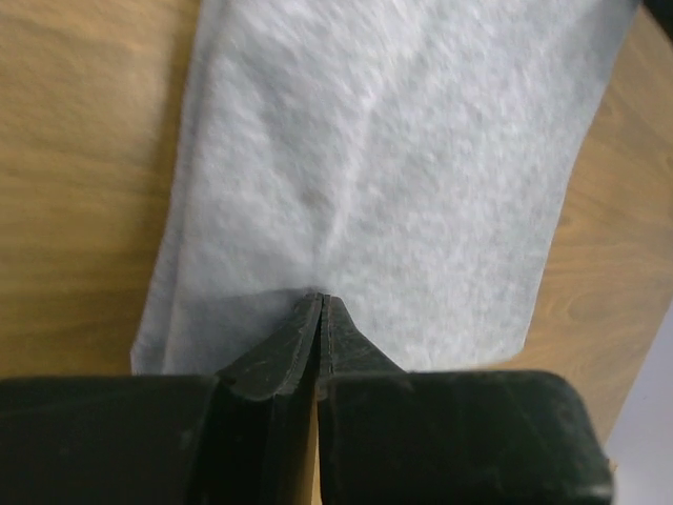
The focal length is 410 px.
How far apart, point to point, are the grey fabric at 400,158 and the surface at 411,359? roughly 0.085 metres
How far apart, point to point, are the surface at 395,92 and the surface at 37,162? roughly 0.098 metres
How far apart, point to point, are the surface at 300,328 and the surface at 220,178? roughly 0.044 metres
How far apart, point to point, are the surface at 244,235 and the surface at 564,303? roughly 0.294 metres
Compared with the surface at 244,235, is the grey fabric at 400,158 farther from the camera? yes
